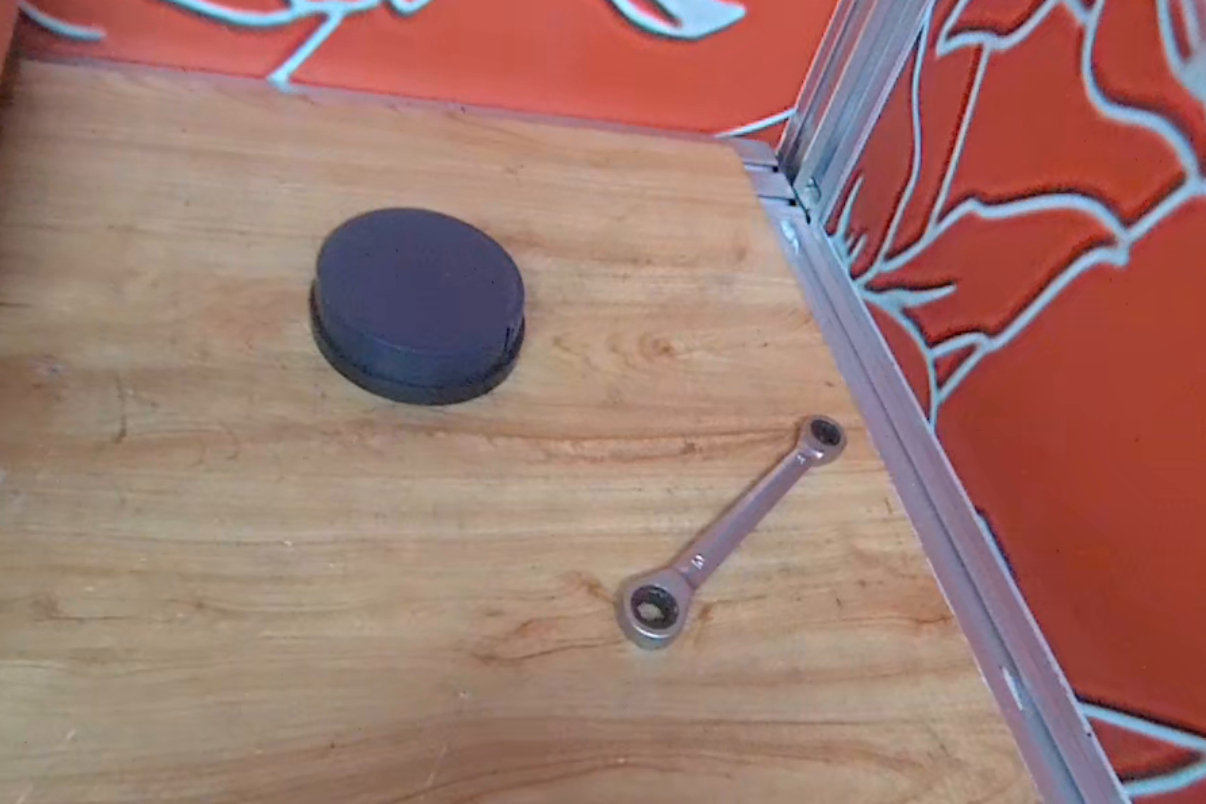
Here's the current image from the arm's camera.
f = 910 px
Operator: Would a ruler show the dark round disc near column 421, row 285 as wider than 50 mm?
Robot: Yes
